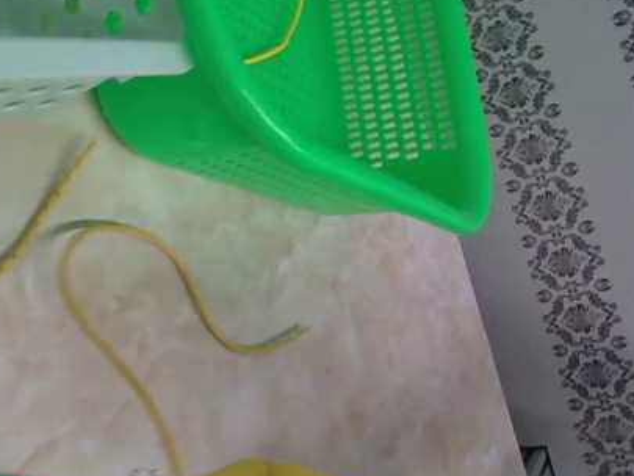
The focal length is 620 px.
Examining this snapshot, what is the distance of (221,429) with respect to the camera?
0.283 metres

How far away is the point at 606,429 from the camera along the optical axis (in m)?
0.646

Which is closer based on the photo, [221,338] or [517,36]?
[221,338]

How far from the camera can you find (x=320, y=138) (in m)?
0.420

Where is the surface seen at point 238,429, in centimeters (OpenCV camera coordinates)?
(-3.8, 9.3, 29.2)

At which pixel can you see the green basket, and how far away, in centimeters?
[385, 77], 42.9 centimeters

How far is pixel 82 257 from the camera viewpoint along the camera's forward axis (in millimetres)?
242

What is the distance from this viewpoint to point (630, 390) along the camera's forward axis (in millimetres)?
630

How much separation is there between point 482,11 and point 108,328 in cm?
54.6

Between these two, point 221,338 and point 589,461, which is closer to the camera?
point 221,338

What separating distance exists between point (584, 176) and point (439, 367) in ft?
0.853

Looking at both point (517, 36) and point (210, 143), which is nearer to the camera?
point (210, 143)

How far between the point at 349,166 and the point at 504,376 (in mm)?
519

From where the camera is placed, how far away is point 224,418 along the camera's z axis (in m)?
0.287

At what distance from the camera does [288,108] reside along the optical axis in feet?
1.298

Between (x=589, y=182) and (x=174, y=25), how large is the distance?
52.5 centimetres

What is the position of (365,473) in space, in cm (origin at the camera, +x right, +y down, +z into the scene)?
(3.0, 14.5, 37.5)

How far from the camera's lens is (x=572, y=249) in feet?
2.095
